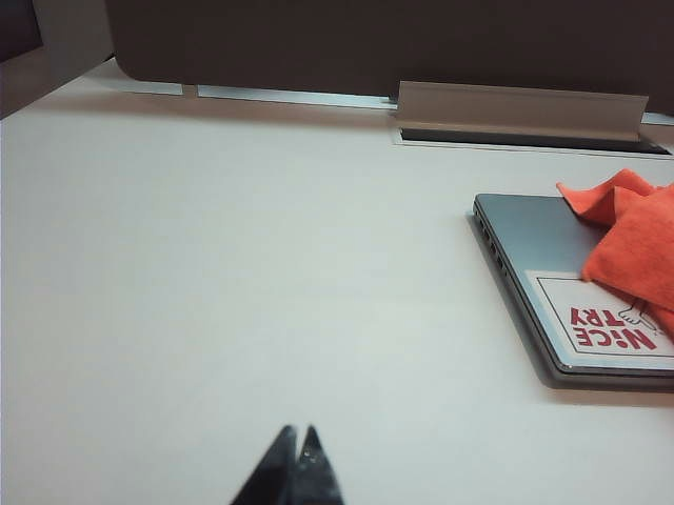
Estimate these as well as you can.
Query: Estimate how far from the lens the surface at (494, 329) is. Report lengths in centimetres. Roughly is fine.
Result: That's 33 cm.
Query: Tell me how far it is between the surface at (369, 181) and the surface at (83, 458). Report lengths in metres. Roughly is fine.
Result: Approximately 0.37 m.
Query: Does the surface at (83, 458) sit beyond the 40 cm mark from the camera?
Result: nope
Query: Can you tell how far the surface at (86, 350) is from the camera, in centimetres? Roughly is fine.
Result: I'd say 29 cm.
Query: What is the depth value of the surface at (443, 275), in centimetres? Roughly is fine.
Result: About 38 cm.
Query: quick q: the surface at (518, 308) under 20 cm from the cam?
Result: nope
